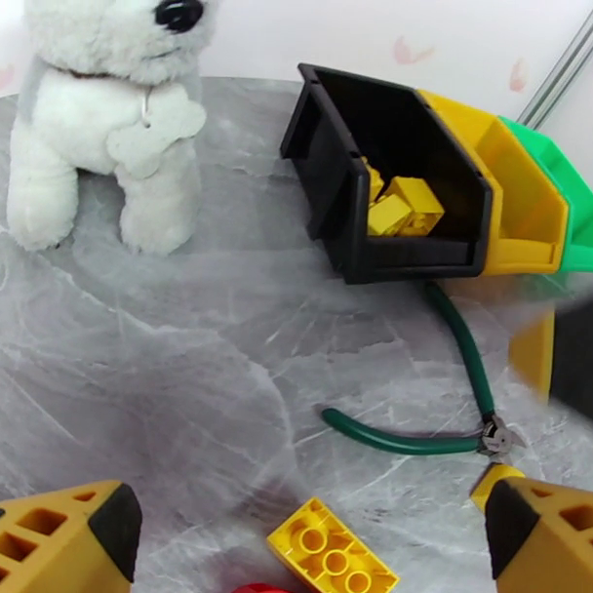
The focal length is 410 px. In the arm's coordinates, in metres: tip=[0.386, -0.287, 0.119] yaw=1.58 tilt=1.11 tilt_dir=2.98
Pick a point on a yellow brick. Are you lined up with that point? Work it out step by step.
Yellow brick: pixel (333, 557)
Spot straight below the gripper: (244, 526)
Error right in the image: about 0.040 m
Error up in the image: about -0.015 m
Image right, in the arm's axes = (cos(yaw), sin(yaw)) = (cos(1.58), sin(1.58)) = (-0.009, 1.000)
Image up, in the arm's axes = (-sin(yaw), cos(yaw)) = (-1.000, -0.009)
Move = error right * image right + error up * image up = 0.040 * (-0.009, 1.000) + (-0.015) * (-1.000, -0.009) = (0.015, 0.040) m
Goal = tip + move = (0.386, -0.287) + (0.015, 0.040) = (0.401, -0.247) m
Length of the move = sqrt(0.015^2 + 0.040^2) = 0.043 m
Lined up (within 0.02 m)? 0.043 >= 0.02, so no
